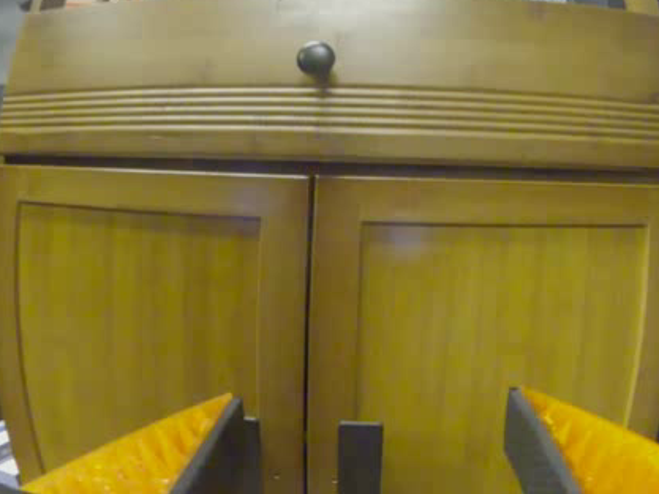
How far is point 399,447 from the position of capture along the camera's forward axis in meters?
0.337

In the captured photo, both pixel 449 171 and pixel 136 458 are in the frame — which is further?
pixel 449 171

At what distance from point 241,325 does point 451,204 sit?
171 mm

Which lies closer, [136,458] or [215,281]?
[136,458]

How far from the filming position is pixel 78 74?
0.340 m

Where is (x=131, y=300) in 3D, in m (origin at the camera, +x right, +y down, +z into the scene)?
(-0.144, 0.047, 0.348)

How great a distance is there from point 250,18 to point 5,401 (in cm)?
41.4

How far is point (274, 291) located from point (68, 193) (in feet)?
0.573

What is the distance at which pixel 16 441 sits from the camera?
35.8 centimetres

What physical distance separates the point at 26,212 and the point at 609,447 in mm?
400

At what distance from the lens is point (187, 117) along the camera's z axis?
0.336 metres

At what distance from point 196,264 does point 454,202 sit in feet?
0.596

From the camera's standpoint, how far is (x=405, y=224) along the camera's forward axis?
0.329 metres

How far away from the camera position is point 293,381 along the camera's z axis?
0.341 metres

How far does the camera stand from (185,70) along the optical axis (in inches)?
13.28

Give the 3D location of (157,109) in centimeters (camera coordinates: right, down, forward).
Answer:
(-12.6, -10.9, 33.7)

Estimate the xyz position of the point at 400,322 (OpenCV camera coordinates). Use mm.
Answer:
(47, 58, 333)

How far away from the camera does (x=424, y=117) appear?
1.068ft

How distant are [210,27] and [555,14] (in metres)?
0.267

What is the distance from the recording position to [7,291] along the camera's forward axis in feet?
1.140
